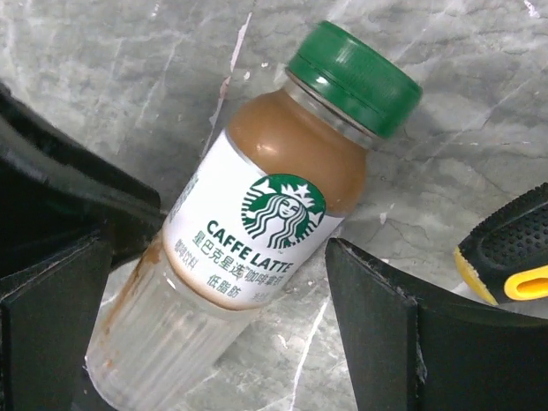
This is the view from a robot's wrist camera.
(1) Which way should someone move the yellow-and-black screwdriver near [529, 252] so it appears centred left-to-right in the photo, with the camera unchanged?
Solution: Left
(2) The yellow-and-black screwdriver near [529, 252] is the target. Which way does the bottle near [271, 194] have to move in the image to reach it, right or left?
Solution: Right
